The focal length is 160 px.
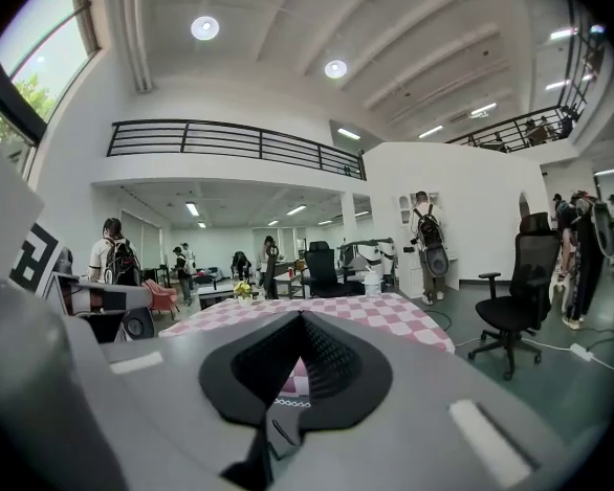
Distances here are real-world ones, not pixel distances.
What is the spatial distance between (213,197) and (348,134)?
4502 mm

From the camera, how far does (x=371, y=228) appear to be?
198.34 inches

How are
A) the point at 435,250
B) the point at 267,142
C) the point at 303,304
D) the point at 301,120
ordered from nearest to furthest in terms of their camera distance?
1. the point at 303,304
2. the point at 435,250
3. the point at 267,142
4. the point at 301,120

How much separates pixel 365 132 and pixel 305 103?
2.172 meters

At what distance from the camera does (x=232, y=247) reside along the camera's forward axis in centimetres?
538.0

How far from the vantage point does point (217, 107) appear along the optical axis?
2.385 m

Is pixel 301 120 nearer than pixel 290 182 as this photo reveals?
No

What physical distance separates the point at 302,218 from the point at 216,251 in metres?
3.307

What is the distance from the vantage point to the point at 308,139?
3.504 meters

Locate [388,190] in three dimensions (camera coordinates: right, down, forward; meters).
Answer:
(1.959, -1.320, 3.426)

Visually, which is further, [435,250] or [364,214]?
[364,214]

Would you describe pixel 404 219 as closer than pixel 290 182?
Yes

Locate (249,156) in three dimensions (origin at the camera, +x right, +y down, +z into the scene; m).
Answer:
(-1.151, -1.790, 2.797)

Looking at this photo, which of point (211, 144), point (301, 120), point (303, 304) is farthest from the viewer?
point (301, 120)

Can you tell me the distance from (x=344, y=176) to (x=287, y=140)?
1650 mm

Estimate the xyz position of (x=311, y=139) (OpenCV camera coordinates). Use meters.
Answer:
(0.129, -2.704, 3.552)

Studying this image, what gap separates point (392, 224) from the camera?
10.914 ft

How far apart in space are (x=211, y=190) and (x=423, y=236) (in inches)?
164.55

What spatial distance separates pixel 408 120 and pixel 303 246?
6.123m

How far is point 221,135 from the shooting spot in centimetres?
248.9

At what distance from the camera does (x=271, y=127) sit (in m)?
3.008

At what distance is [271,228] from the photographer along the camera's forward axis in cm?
585.2

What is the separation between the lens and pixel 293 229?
579.2 cm
